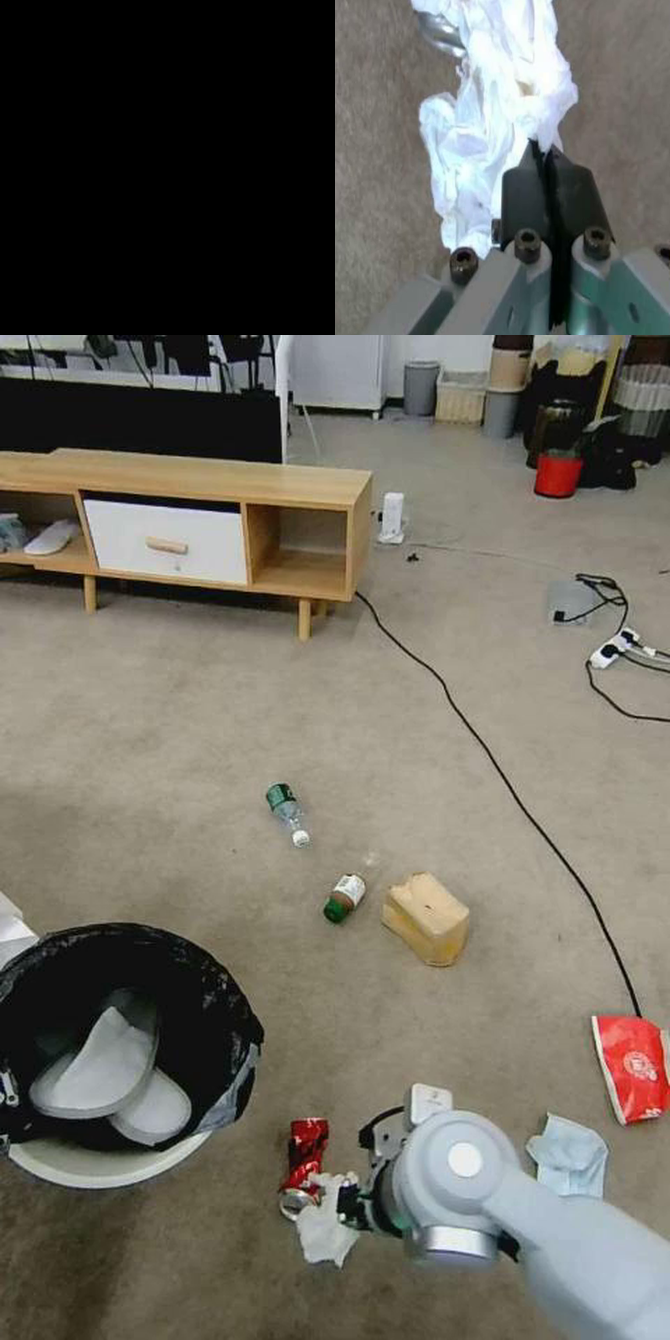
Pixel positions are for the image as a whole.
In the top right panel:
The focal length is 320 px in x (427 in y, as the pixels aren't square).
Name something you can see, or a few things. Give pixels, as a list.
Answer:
- tissue (499, 102)

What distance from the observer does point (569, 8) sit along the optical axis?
0.22 m

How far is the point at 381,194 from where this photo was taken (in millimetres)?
312

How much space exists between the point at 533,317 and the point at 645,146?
17.4cm

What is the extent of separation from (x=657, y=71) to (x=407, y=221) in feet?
0.78

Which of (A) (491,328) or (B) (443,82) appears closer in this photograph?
(A) (491,328)

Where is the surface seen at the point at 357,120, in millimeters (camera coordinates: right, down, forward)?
(-134, -33, 297)

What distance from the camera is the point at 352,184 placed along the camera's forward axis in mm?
319

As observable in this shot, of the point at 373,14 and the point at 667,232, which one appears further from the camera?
the point at 373,14

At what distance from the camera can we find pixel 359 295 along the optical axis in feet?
1.17

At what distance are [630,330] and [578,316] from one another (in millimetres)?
19

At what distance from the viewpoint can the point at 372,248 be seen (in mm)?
334

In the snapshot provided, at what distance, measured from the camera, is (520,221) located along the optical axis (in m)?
0.10

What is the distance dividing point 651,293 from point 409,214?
0.879 ft

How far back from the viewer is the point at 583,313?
0.09 meters

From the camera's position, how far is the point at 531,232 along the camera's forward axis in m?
0.10

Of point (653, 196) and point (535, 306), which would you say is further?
point (653, 196)

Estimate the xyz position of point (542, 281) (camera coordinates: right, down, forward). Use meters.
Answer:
(0.011, 0.024, 0.089)
